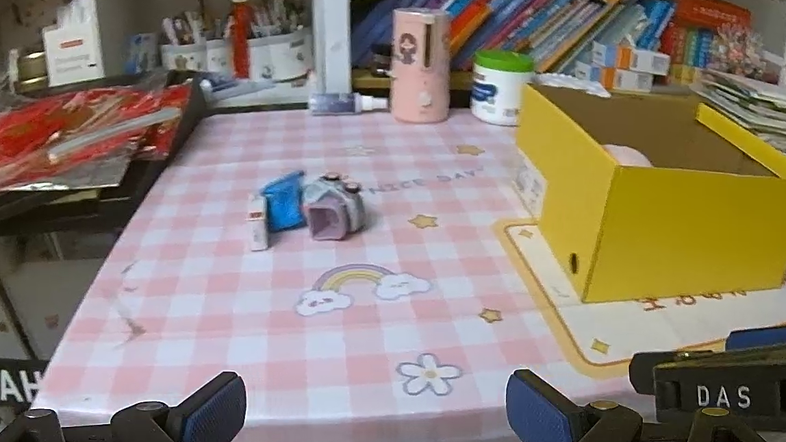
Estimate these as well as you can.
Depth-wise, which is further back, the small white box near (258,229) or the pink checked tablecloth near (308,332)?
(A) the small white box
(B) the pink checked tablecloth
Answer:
(A)
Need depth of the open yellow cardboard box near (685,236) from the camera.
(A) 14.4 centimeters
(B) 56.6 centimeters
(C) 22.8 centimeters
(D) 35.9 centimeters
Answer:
(D)
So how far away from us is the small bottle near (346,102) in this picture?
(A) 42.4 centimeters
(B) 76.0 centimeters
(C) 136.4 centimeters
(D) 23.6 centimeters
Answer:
(B)
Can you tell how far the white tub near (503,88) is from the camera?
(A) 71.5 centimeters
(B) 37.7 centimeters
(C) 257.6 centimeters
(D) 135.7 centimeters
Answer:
(A)
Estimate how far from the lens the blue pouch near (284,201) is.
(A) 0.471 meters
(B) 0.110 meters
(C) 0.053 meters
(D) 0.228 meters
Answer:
(A)
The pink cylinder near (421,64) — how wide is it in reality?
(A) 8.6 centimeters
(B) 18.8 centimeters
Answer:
(A)
